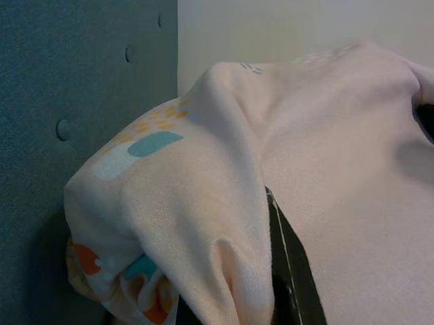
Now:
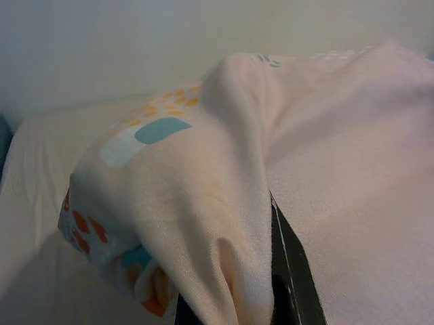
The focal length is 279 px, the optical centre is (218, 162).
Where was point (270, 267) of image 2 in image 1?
on the gripper
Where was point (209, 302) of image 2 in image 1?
moved
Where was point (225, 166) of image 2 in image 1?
moved
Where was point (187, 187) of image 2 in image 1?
moved
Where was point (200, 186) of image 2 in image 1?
moved
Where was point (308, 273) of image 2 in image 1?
on the gripper
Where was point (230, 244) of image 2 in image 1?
moved
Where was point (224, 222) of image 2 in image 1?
moved
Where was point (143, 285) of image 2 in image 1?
on the gripper
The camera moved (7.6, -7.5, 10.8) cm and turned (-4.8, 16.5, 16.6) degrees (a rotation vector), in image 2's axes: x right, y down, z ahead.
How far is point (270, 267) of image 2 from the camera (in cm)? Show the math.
Same point in image 1: it moves with the camera, so can't triangulate
Depth ≈ 6.6 cm
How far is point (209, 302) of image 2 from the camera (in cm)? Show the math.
Same point in image 1: it moved, so can't triangulate
Depth ≈ 6.1 cm
